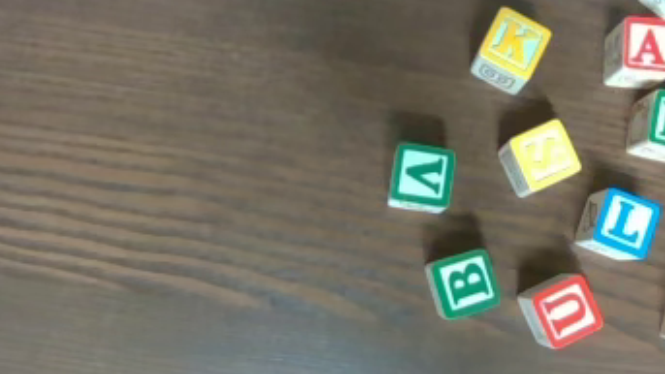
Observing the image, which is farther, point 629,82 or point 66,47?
point 66,47

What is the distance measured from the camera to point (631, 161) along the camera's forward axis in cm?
34.6

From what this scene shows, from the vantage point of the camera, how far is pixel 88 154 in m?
0.361

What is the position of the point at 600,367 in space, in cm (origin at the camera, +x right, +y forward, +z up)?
(15.0, 33.1, -10.1)

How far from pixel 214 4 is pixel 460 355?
0.779 ft

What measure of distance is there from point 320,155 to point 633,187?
0.585ft

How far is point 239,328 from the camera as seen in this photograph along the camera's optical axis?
1.127 ft

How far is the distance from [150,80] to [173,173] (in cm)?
5.3

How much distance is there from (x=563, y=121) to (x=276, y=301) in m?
0.190

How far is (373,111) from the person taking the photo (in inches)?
14.06

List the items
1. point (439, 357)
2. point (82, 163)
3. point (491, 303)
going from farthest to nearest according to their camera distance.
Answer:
point (82, 163) → point (439, 357) → point (491, 303)

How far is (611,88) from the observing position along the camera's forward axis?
1.156ft

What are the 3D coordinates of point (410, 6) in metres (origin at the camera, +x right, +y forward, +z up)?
(0.045, 0.365, 0.101)

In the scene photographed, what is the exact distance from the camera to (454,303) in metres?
0.311

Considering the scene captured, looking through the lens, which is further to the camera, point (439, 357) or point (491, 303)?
point (439, 357)

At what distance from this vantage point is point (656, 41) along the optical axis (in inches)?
12.80

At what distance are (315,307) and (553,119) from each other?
0.561 feet

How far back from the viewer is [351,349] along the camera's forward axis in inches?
13.35

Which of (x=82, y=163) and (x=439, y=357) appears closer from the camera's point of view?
(x=439, y=357)

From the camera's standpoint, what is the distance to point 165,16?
14.57 inches

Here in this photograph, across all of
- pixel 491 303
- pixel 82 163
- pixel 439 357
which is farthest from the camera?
pixel 82 163

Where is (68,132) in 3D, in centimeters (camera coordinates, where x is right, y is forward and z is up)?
(-14.0, 36.3, 2.8)

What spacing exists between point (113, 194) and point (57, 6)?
0.108m
